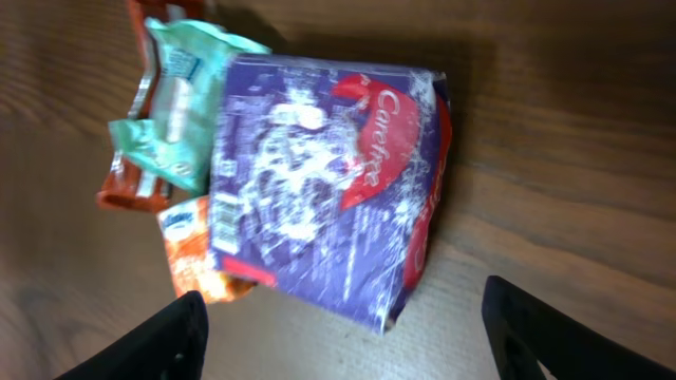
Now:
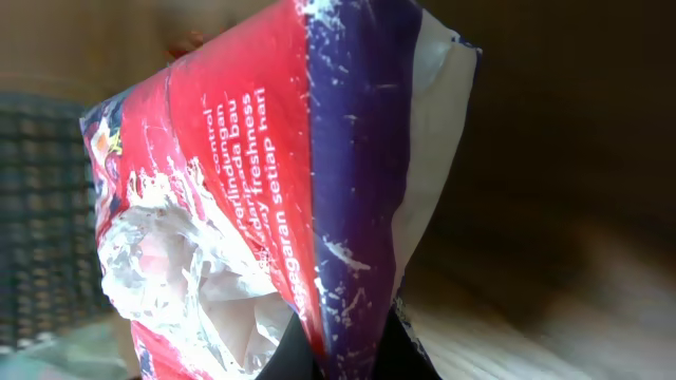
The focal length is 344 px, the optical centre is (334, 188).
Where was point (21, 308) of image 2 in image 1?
out of view
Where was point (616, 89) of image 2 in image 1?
[517, 109]
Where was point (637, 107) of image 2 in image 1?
[525, 120]
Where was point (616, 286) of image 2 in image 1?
[505, 213]
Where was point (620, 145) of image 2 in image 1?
[515, 139]
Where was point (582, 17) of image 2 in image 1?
[506, 67]
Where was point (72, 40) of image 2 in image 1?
out of view
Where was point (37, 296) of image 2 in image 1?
out of view
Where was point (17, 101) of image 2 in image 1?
out of view
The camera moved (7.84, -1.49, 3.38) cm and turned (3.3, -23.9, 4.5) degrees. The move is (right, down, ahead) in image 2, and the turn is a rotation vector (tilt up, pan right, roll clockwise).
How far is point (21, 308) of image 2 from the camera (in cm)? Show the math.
In image 1: out of view, so can't triangulate
Estimated depth ≈ 47.1 cm
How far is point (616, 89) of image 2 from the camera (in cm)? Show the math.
In image 1: (517, 109)
Lens distortion: small
With the camera's turn undone = (517, 109) rotated by (-3.3, 23.9, -4.5) degrees = (756, 75)
Parallax in x = 756 − 616 = 140 px
Pixels from centre = 756 − 334 = 422 px
Depth = (focal length × move right − pixels from centre × move ahead) / parallax = (344 × 7.84 − 422 × 3.38) / 140 = (2696.96 − 1426.36) / 140 = 1270.6 / 140 = 9.1 cm
